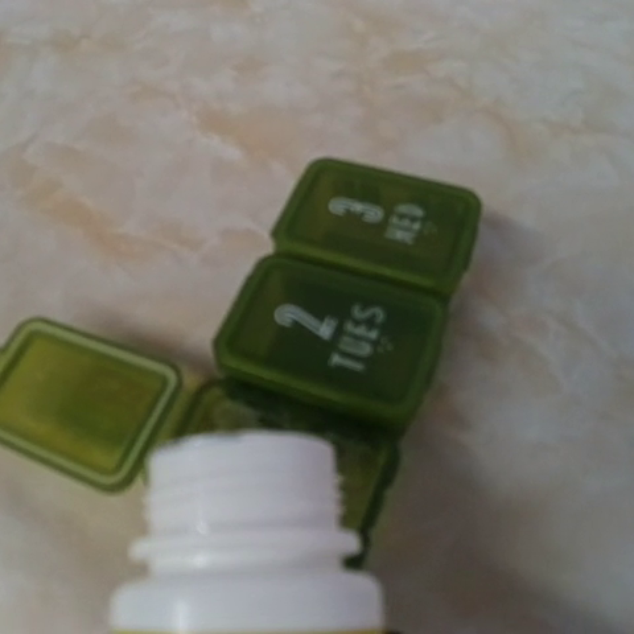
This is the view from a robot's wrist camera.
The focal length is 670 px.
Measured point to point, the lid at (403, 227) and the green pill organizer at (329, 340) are 3 centimetres apart.
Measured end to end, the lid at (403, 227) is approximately 4 centimetres.
